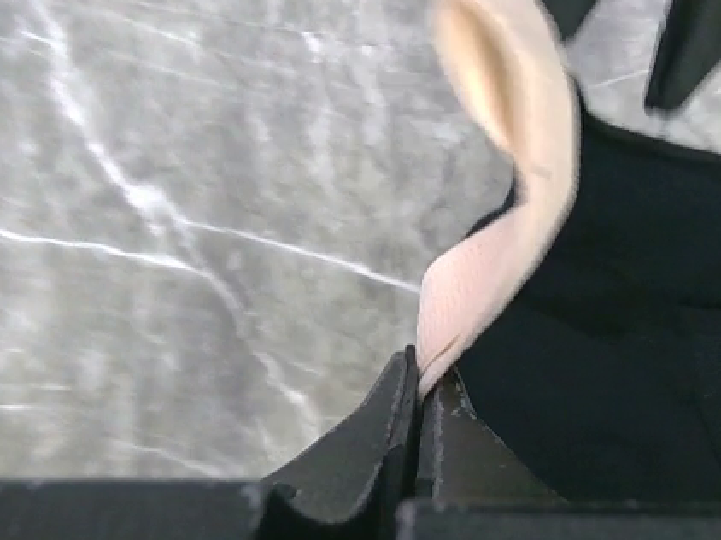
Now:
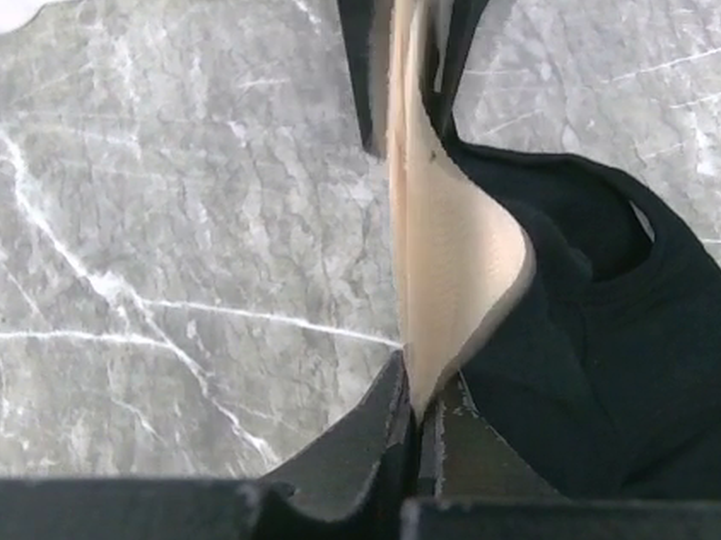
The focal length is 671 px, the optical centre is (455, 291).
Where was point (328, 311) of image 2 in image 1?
[393, 261]
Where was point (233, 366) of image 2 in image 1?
[277, 308]
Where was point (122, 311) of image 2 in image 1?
[157, 229]
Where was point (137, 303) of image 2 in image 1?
[175, 222]
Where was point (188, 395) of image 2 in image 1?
[222, 334]
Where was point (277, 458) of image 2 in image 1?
[316, 418]
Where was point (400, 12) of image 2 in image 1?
moved
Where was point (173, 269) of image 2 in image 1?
[221, 190]
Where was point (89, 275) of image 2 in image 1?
[125, 184]
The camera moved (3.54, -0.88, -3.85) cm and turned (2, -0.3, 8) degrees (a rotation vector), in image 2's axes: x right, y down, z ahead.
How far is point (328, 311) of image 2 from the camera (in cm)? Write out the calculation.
In image 1: (393, 261)
Lens distortion: small
Corrected for the turn = (393, 261) rotated by (-2, 0.3, -8) degrees = (395, 293)
Shift in x = 395 - 328 = 67 px
Pixels from centre = 395 - 455 = -60 px
Depth = (focal length * move right - pixels from centre * move ahead) / shift = (671 * 3.54 - (-60) * (-3.85)) / 67 = (2375.34 - 231) / 67 = 2144.34 / 67 = 32.0 cm
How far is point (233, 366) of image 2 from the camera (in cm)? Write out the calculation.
In image 1: (277, 308)
Lens distortion: small
Corrected for the turn = (277, 308) rotated by (-2, 0.3, -8) degrees = (286, 356)
Shift in x = 286 - 233 = 53 px
Pixels from centre = 286 - 455 = -169 px
Depth = (focal length * move right - pixels from centre * move ahead) / shift = (671 * 3.54 - (-169) * (-3.85)) / 53 = (2375.34 - 650.65) / 53 = 1724.69 / 53 = 32.5 cm
